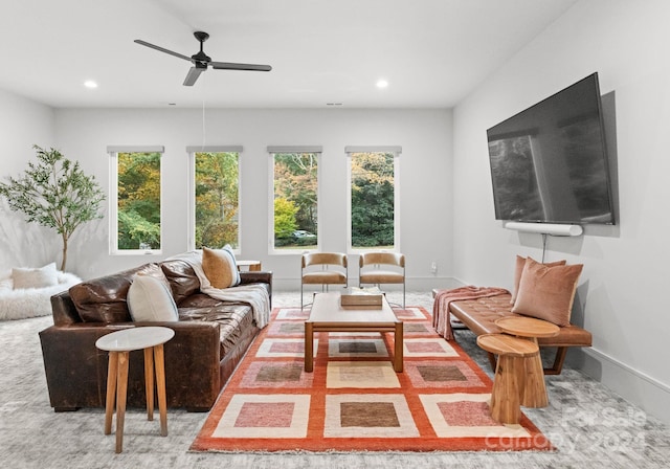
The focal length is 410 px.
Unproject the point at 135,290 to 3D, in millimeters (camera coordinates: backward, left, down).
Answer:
(-2723, 1313, 369)

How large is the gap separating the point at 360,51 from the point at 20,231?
539 centimetres

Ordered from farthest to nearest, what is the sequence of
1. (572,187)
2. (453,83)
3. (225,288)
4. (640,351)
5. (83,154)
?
(83,154) > (453,83) > (225,288) > (572,187) > (640,351)

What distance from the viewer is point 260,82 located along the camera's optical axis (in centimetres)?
529

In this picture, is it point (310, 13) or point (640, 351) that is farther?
point (310, 13)

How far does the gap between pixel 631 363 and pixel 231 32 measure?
4221 millimetres

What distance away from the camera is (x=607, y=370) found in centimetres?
296

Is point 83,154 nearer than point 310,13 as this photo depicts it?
No

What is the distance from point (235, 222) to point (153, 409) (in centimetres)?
450

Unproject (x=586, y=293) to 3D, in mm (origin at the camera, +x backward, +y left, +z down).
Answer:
(-3209, -1953, 459)

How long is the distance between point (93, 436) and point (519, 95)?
182 inches

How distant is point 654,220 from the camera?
256 cm

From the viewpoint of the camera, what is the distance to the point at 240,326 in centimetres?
330

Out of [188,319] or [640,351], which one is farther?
[188,319]

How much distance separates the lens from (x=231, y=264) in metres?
4.63

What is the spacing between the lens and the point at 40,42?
412 centimetres

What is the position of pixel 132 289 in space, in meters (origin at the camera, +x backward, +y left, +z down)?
(-2.72, 1.33, 0.36)

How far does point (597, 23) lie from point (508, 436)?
2981 mm

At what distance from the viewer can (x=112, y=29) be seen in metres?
3.88

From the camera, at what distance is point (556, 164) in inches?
132

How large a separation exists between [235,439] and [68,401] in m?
1.15

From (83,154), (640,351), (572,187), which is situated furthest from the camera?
(83,154)

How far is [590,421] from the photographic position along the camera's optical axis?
2436 mm
